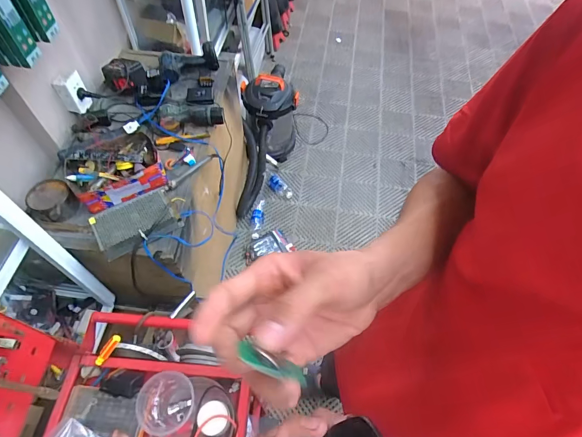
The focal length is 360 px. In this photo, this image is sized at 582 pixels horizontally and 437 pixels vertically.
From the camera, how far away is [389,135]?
218.9cm

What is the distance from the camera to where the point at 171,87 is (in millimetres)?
1224

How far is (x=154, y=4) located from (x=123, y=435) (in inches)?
60.72

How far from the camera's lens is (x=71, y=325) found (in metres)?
0.997

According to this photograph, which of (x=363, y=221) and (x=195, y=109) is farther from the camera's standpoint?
(x=363, y=221)

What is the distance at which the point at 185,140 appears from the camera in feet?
3.554

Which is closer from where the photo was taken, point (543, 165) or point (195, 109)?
point (543, 165)

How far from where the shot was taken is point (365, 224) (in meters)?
1.833

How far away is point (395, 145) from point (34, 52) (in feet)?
6.013

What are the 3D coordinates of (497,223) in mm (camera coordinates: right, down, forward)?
(157, 4, 274)

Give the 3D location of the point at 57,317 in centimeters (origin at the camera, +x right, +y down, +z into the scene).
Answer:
(-65.7, 27.8, 101.0)

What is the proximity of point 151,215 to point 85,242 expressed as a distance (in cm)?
17.5

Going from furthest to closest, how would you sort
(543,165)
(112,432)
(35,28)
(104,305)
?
1. (104,305)
2. (35,28)
3. (112,432)
4. (543,165)

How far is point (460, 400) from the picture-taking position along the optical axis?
0.937ft

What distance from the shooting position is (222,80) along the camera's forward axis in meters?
1.283

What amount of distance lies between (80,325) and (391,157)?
174.4 cm

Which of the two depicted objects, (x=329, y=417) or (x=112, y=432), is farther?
(x=112, y=432)

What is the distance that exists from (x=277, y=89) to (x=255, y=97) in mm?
138

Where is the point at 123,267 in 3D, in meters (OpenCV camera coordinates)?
(-0.453, 0.133, 0.971)

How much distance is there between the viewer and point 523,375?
229 mm

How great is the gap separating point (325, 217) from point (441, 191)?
142.0 cm

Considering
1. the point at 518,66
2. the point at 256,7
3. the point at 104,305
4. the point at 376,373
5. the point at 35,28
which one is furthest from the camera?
the point at 256,7

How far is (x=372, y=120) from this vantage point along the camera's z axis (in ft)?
7.485
